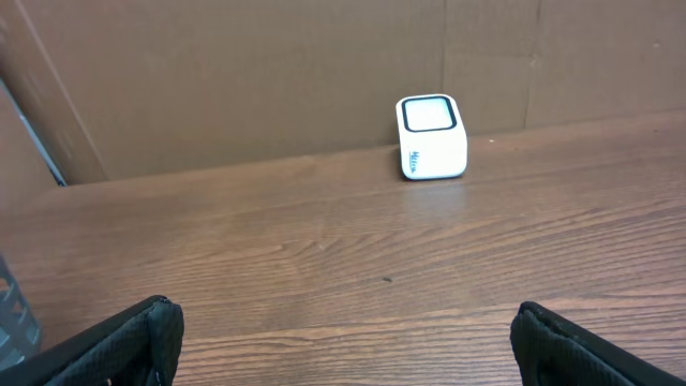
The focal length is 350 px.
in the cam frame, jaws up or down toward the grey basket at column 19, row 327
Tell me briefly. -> Needs to go down.
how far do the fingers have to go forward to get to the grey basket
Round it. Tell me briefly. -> The grey basket: 10 cm.
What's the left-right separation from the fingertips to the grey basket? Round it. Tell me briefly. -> 22 cm to the left, approximately.
